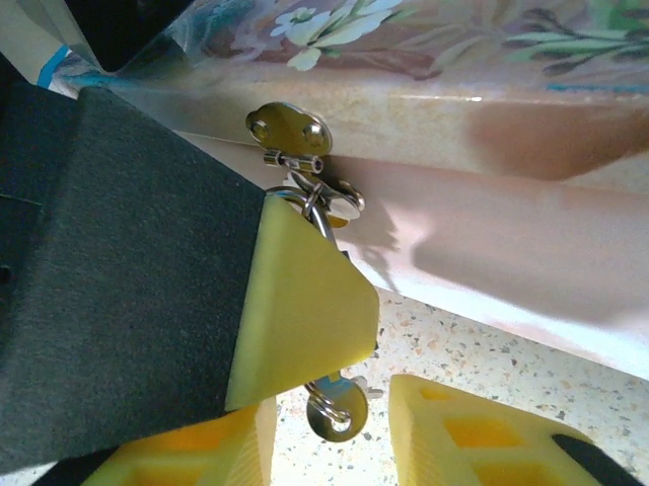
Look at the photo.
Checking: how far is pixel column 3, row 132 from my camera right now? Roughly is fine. roughly 0.06 m
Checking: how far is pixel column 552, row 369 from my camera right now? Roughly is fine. roughly 0.16 m
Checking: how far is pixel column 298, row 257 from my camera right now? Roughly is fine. roughly 0.07 m
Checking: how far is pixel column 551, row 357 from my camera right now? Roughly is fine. roughly 0.16 m
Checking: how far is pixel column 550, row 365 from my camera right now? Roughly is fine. roughly 0.16 m
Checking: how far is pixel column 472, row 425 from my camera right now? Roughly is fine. roughly 0.07 m
